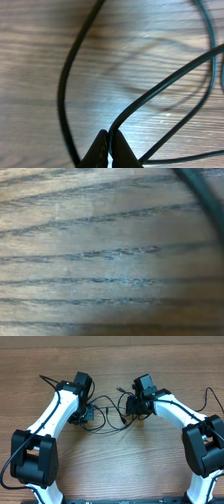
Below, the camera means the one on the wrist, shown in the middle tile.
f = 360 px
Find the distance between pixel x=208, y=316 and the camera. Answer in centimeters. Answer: I'd say 11 cm.
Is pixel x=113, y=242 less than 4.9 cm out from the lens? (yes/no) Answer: No.
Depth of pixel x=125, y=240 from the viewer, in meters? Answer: Somewhere near 0.11 m.
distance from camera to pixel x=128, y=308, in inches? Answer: It's 4 in away.
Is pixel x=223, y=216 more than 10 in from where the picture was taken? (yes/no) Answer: No.
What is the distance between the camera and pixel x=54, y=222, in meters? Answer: 0.11 m.
